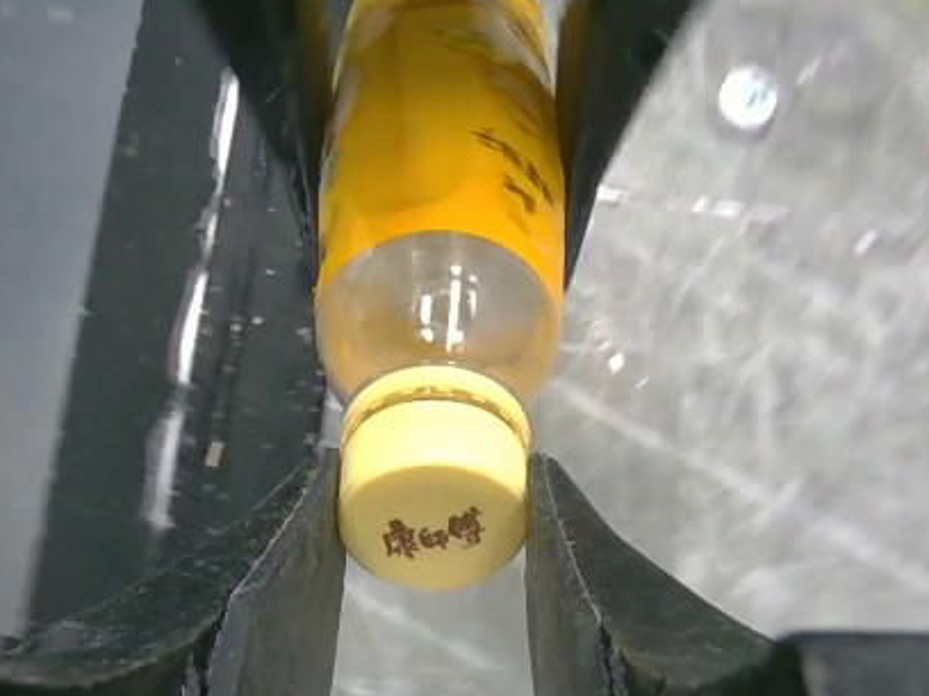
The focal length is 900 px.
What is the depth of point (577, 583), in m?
0.092
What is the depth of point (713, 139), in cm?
45.3
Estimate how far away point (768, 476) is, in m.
0.417
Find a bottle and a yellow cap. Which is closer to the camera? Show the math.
Bottle: at (440, 214), depth ~ 16.0 cm
Yellow cap: at (436, 437), depth ~ 12.8 cm
Comparison: 12.8 < 16.0
Closer to the camera: yellow cap
